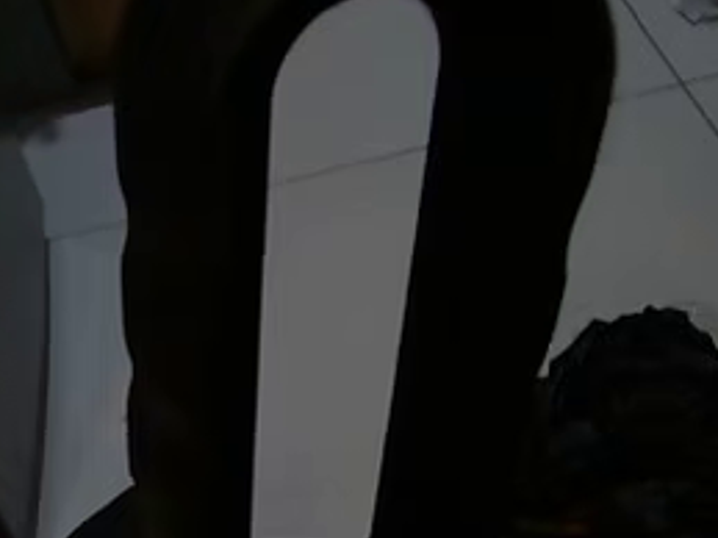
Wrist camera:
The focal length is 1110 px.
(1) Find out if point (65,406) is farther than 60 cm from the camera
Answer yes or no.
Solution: Yes
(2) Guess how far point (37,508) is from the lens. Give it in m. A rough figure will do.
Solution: About 0.86 m.
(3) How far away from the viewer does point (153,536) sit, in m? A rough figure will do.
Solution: Its depth is about 0.07 m.
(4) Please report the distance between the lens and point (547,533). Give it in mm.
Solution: 707 mm, roughly.
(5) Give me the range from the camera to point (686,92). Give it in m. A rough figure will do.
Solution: About 1.15 m from the camera.
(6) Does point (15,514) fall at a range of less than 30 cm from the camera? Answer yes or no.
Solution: No
